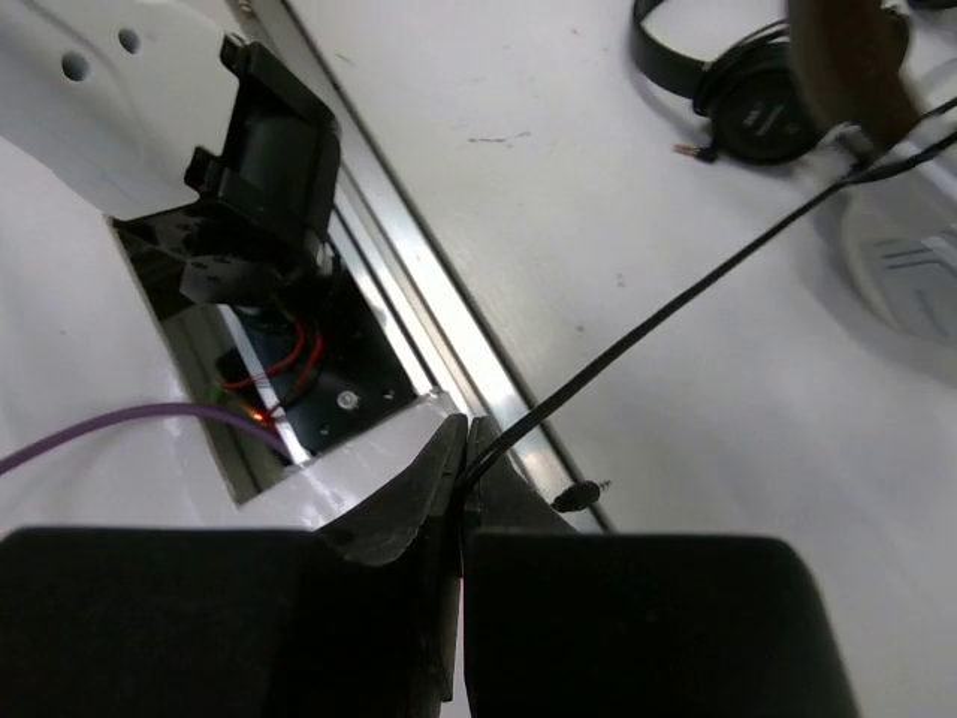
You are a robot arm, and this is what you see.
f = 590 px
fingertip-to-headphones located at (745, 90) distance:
11.7 inches
